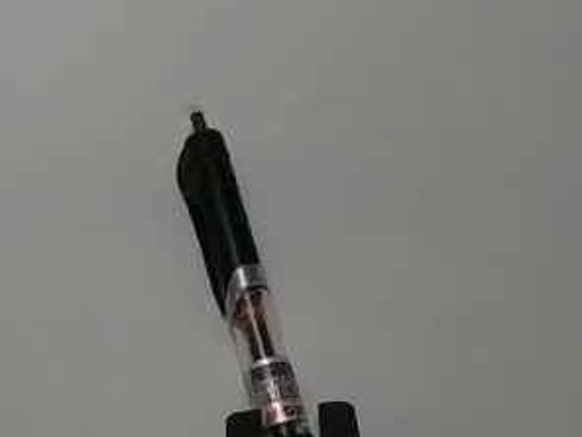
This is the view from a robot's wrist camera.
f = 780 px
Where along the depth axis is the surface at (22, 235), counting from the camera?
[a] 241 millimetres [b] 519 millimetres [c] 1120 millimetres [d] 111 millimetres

[a]

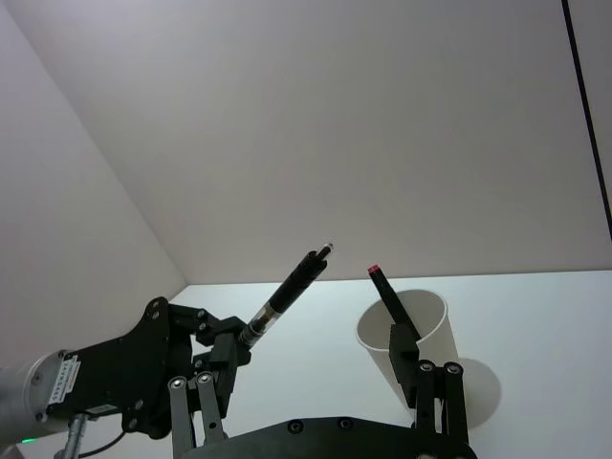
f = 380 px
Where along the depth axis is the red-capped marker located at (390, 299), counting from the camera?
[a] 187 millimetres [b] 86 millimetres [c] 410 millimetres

[c]

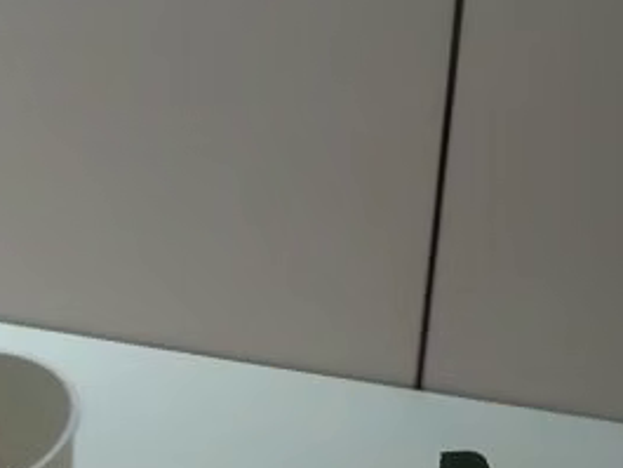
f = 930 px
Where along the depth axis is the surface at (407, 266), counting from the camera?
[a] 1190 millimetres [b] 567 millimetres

[b]

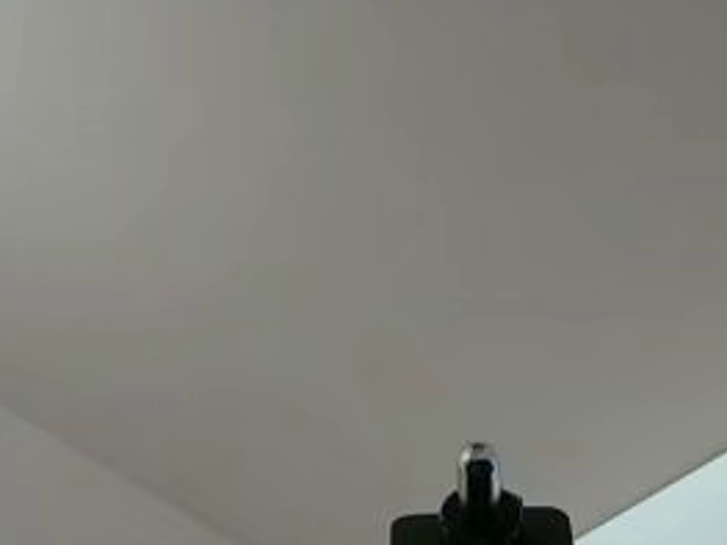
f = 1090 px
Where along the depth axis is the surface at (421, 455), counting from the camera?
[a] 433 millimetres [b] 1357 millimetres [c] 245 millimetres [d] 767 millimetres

[d]

